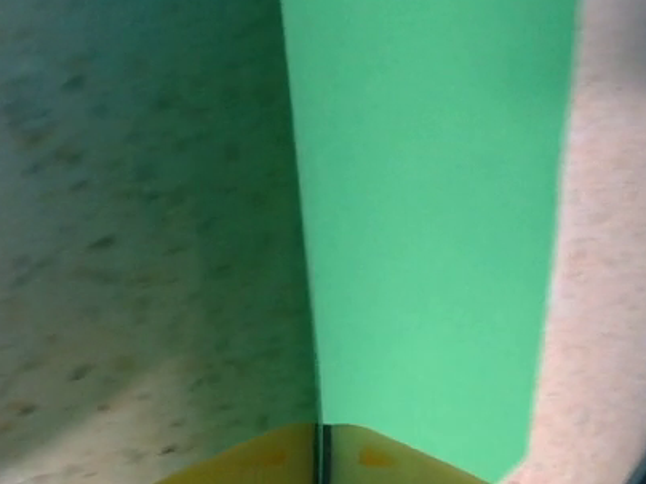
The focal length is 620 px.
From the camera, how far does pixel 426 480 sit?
0.07 m

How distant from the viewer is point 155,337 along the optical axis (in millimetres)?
106

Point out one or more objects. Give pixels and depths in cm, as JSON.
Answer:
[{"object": "sheet", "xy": [427, 168], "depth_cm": 15.8}]

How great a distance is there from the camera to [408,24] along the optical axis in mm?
139

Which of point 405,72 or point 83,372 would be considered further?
point 405,72

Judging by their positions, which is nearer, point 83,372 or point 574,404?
point 83,372

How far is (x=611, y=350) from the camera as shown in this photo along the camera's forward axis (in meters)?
0.32

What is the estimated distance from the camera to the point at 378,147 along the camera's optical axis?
0.465 ft

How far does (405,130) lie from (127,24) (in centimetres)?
7.5

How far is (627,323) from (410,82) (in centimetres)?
24.6

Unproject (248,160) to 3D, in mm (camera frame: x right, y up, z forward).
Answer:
(-14, 15, 113)

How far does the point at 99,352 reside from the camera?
0.10 m

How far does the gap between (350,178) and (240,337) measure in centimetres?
4.2

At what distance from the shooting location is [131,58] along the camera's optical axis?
9.2cm

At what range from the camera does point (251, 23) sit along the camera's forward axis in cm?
10.6

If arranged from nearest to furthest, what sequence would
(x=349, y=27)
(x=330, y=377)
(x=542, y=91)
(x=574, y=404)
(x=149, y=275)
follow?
(x=149, y=275)
(x=349, y=27)
(x=330, y=377)
(x=542, y=91)
(x=574, y=404)

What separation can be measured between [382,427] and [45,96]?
4.84 inches

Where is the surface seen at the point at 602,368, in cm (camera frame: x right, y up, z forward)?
(13.9, -6.3, 31.2)
